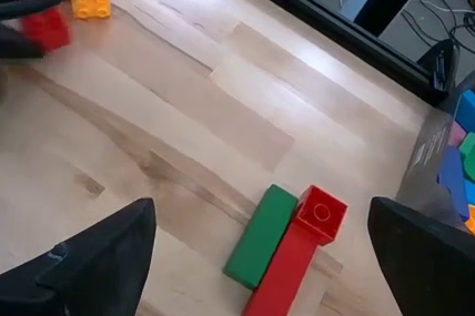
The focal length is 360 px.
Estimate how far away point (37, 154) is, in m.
0.26
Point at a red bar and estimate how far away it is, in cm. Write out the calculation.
Pixel: (266, 308)
Edges: (266, 272), (298, 288)
Apparent size = √((298 - 266)² + (288 - 272)²) = 36 px
True size ≈ 2.4 cm
Depth = focal length · true size / apparent size = 360 · 2.4 / 36 = 24.0 cm
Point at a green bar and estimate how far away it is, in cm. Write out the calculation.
Pixel: (246, 264)
Edges: (238, 280), (287, 192)
Apparent size = √((287 - 238)² + (280 - 192)²) = 101 px
True size ≈ 7.4 cm
Depth = focal length · true size / apparent size = 360 · 7.4 / 101 = 26.4 cm
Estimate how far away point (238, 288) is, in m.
0.25
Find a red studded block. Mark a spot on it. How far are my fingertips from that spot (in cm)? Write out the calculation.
Where the fingertips would meet: pixel (272, 216), depth ≈ 10.9 cm
Red studded block: pixel (44, 28), depth ≈ 28.4 cm
Ahead = object depth - fingertip depth = 28.4 - 10.9 = 17.5 cm
Right of the fingertips ≈ -16.3 cm
Down from the fingertips ≈ -11.9 cm
Total distance = √(ahead² + right² + down²) = √(17.5² + (-16.3)² + (-11.9)²) = 26.7 cm
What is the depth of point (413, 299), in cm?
8.7
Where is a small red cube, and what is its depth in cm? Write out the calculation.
Pixel: (321, 211)
Edges: (299, 203), (338, 228)
Apparent size = √((338 - 299)² + (228 - 203)²) = 46 px
True size ≈ 3.5 cm
Depth = focal length · true size / apparent size = 360 · 3.5 / 46 = 27.4 cm
